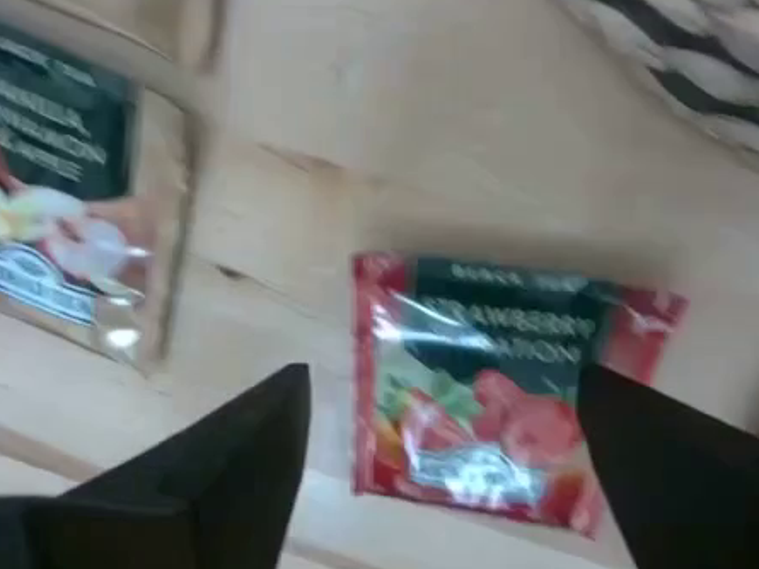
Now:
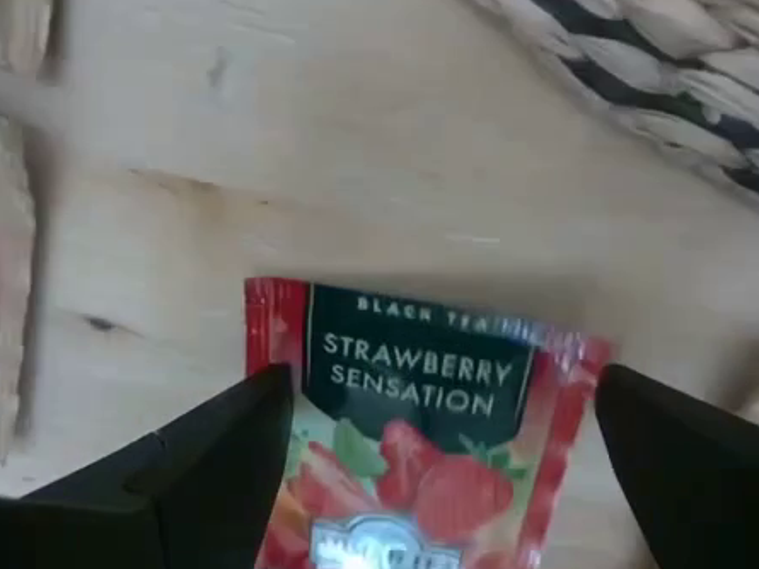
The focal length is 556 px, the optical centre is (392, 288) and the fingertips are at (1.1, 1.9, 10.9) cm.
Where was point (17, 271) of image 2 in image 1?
[170, 226]
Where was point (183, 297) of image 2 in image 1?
[302, 256]
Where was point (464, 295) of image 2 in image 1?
[549, 259]
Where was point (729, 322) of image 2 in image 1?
out of view
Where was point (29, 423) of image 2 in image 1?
[170, 348]
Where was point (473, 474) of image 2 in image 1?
[557, 411]
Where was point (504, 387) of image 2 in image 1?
[585, 338]
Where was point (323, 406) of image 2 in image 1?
[421, 358]
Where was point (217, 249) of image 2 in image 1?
[334, 218]
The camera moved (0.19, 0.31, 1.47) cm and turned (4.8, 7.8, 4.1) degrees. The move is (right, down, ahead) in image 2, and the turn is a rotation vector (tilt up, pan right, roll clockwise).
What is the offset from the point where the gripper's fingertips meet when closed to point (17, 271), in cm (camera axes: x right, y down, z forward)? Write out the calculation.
Same point in image 1: (170, 226)
Lens distortion: small
With the camera's turn undone = (170, 226) rotated by (-4.8, -7.8, -4.1) degrees = (75, 290)
Shift in x = 75 − 17 = 58 px
Pixels from centre = 75 − 392 = -317 px
Depth = (focal length × move right − pixels from centre × move ahead) ÷ shift = (556 × 0.19 − (-317) × 1.47) ÷ 58 = (105.64 − (-465.99)) ÷ 58 = 571.63 ÷ 58 = 9.9 cm
Right of the camera = (x − centre x) × depth ÷ focal length = (17 − 392) × 9.9 ÷ 556 = -6.7 cm
Down from the camera = (y − centre y) × depth ÷ focal length = (271 − 288) × 9.9 ÷ 556 = -0.3 cm
From the fingertips = (right, down, depth) − fingertips = (-6.7, -0.3, 9.9) − (1.1, 1.9, 10.9) = (-7.8, -2.2, -1.0) cm
Would closing now pinch that exact spot? no
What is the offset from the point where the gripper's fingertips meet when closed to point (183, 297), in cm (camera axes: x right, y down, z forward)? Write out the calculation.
Same point in image 1: (302, 256)
Lens distortion: small
With the camera's turn undone = (302, 256) rotated by (-4.8, -7.8, -4.1) degrees = (222, 312)
Shift in x = 222 − 183 = 39 px
Pixels from centre = 222 − 392 = -170 px
Depth = (focal length × move right − pixels from centre × move ahead) ÷ shift = (556 × 0.19 − (-170) × 1.47) ÷ 39 = (105.64 − (-249.9)) ÷ 39 = 355.54 ÷ 39 = 9.1 cm
Right of the camera = (x − centre x) × depth ÷ focal length = (183 − 392) × 9.1 ÷ 556 = -3.4 cm
Down from the camera = (y − centre y) × depth ÷ focal length = (297 − 288) × 9.1 ÷ 556 = 0.1 cm
From the fingertips = (right, down, depth) − fingertips = (-3.4, 0.1, 9.1) − (1.1, 1.9, 10.9) = (-4.5, -1.8, -1.8) cm
Would closing now pinch that exact spot? no
